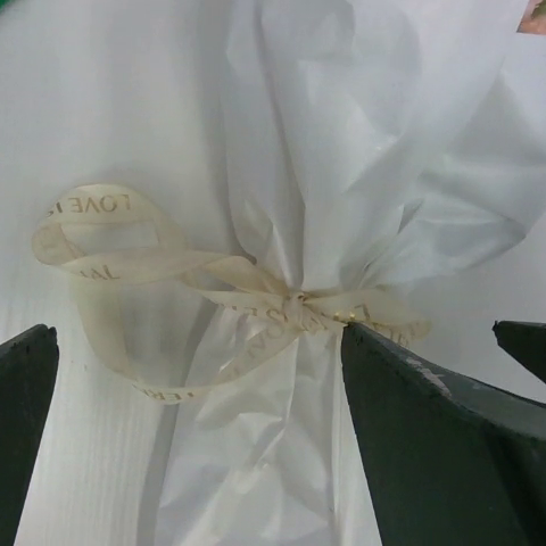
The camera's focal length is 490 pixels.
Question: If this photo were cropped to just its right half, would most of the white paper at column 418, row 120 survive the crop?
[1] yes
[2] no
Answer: 1

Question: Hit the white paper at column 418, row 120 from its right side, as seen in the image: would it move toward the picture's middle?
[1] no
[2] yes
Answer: 2

